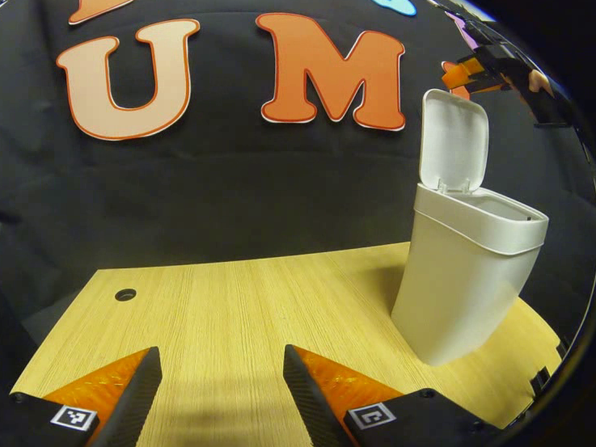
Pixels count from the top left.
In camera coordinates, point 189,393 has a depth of 0.282 meters.
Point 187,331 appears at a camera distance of 0.408 meters.
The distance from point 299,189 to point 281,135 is 0.143 meters.
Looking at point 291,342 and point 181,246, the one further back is point 181,246.
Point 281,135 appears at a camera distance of 0.504 meters.
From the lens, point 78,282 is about 0.457 meters away.
